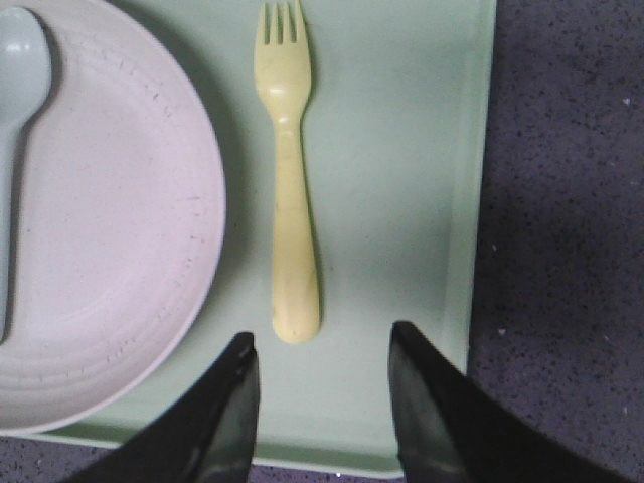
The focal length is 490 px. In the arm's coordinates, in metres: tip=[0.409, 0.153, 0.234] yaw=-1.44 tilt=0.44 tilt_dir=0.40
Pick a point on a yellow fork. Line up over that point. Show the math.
Yellow fork: pixel (283, 62)
Spot straight below the gripper: (361, 315)
Gap right in the image ≈ -0.031 m
Gap up in the image ≈ 0.115 m
Image right, in the arm's axes = (cos(yaw), sin(yaw)) = (cos(-1.44), sin(-1.44)) = (0.130, -0.991)
Image up, in the arm's axes = (-sin(yaw), cos(yaw)) = (0.991, 0.130)
Move = gap right × image right + gap up × image up = -0.031 × (0.130, -0.991) + 0.115 × (0.991, 0.130) = (0.110, 0.046) m
Goal = tip + move = (0.409, 0.153) + (0.110, 0.046) = (0.519, 0.199) m
Distance to move = √(0.110² + 0.046²) = 0.119 m
Already lined up (within 0.02 m)? 0.119 ≥ 0.02, so no
